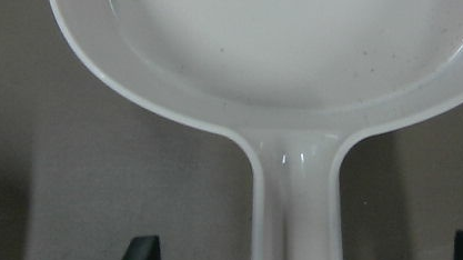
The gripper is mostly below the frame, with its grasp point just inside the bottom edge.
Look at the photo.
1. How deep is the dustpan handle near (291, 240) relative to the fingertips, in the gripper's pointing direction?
3.3 centimetres
